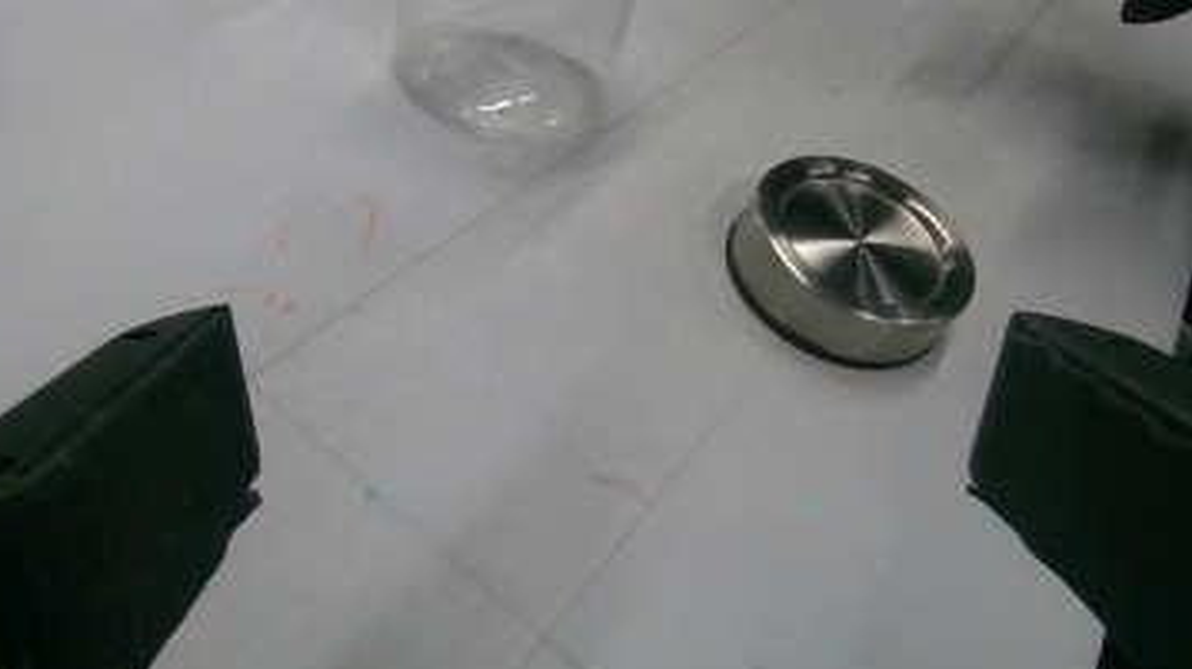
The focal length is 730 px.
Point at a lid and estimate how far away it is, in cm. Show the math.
Pixel: (850, 257)
Edges: (754, 200), (943, 326)
Size in pixels = sqrt((943 - 754)**2 + (326 - 200)**2) = 227 px
Physical size ~ 6.5 cm
Distance = focal length * physical size / size in pixels = 730 * 6.5 / 227 = 20.9 cm
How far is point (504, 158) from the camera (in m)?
0.234
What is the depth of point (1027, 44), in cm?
36.8
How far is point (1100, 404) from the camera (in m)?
0.068
